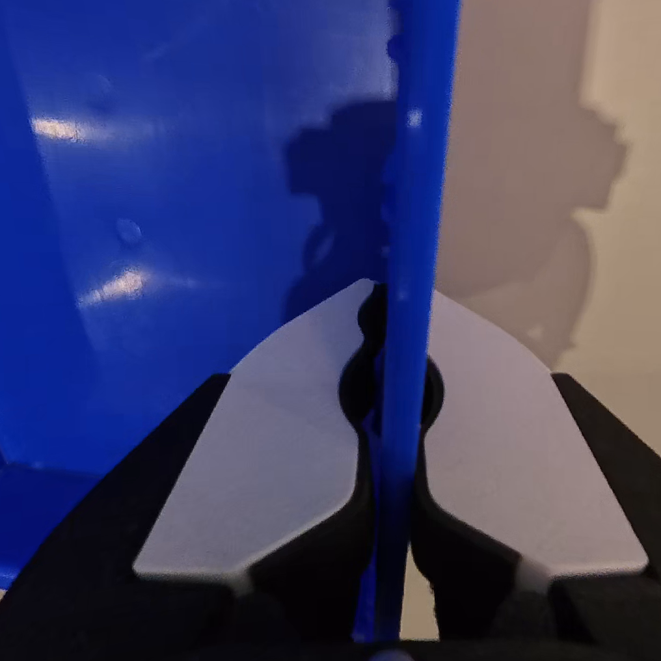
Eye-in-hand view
Input: At what distance from the camera does the point at (x=382, y=136) appear? Tell me briefly.
Output: Somewhere near 14.7 centimeters.
Input: Is it the case that the point at (x=75, y=179) is closer to the camera than the point at (x=280, y=20)?
Output: no
Input: Work out how far the point at (x=137, y=537) is from the camera's viewpoint. Tell me briefly.
Output: It's roughly 7.3 centimeters from the lens.
Input: I want to know how far the point at (x=64, y=462) is from the camera. Tell me briefly.
Output: Estimated at 26.5 centimeters.
Input: Could you estimate how far the point at (x=8, y=76) is from the camera? Tell me briefly.
Output: The depth is 17.0 centimeters.
Input: Give me the direct distance from the point at (x=8, y=76) to the point at (x=107, y=648). Tell me briefly.
Output: That's roughly 17.0 centimeters.
Input: Depth of the point at (x=107, y=648) from the viewer? Tell me briefly.
Output: Approximately 6.1 centimeters.
